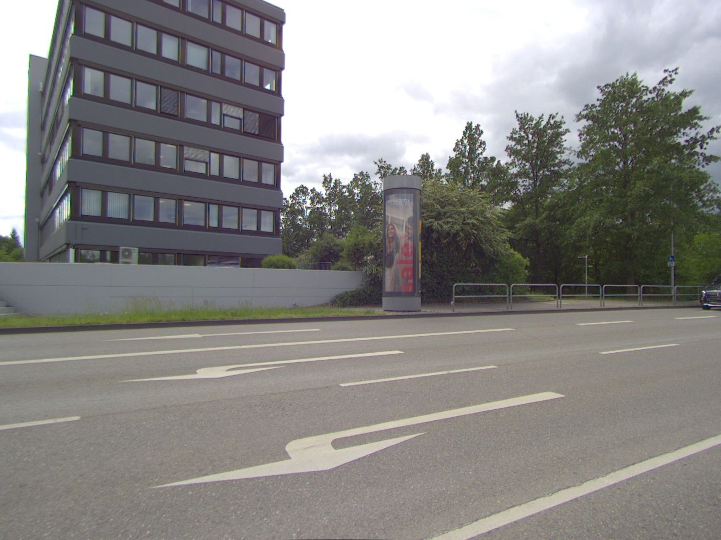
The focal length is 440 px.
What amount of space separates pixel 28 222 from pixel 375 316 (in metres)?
46.5

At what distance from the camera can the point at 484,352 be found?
8098 millimetres

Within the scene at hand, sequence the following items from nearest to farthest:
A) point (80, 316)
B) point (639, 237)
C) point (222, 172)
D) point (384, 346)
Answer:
point (384, 346) → point (80, 316) → point (639, 237) → point (222, 172)

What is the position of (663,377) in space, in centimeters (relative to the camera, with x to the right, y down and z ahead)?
(436, 149, 656)

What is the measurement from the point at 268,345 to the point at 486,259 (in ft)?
59.9

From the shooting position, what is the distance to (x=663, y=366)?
7316 millimetres

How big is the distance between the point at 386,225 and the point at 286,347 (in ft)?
29.8

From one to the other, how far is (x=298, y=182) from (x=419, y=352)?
74.4 meters

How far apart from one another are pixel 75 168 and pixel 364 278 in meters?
17.3

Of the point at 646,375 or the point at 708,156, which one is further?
the point at 708,156

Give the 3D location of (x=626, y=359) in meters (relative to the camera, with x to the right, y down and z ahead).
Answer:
(4.58, 1.48, 7.86)

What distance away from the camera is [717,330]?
1201 centimetres

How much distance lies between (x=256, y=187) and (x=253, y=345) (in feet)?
81.1

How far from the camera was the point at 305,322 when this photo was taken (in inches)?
453

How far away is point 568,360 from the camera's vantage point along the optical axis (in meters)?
7.66

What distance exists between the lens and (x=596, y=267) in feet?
127

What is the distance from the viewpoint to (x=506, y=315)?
14.7 metres

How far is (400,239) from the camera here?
52.9 feet

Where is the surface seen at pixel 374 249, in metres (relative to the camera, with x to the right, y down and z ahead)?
(0.62, -0.96, 21.23)

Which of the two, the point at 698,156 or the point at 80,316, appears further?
the point at 698,156

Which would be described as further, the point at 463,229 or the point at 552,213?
the point at 552,213

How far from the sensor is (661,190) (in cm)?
3152

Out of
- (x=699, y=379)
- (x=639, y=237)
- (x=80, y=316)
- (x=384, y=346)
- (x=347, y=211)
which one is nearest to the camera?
(x=699, y=379)
